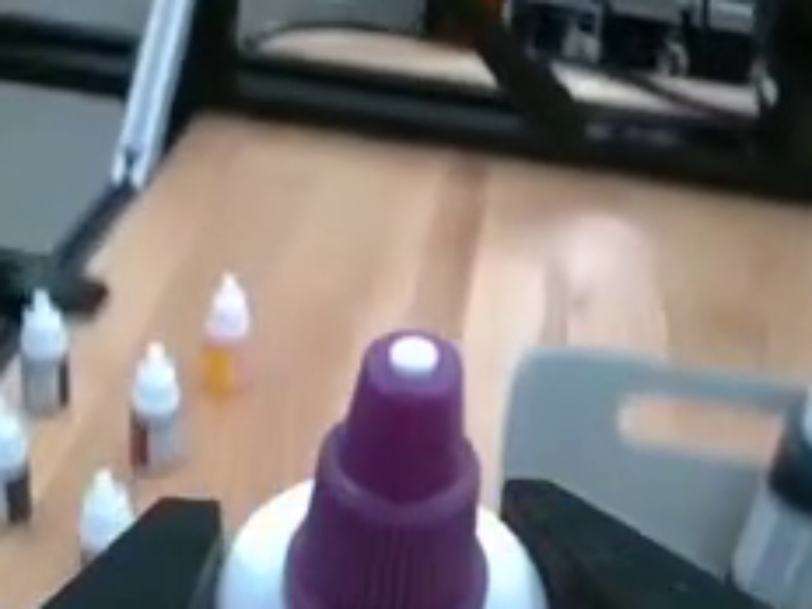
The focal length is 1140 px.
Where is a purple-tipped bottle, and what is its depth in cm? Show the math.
Position in the image: (383, 554)
Edge pixels: (309, 502), (477, 502)
Span in the image = 477 - 309 = 168 px
True span ≈ 1.2 cm
Depth = focal length × true span / span in the image = 1140 × 1.2 / 168 = 8.1 cm
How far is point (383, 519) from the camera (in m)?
0.08
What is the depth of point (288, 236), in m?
0.59
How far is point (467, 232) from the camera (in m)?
0.60
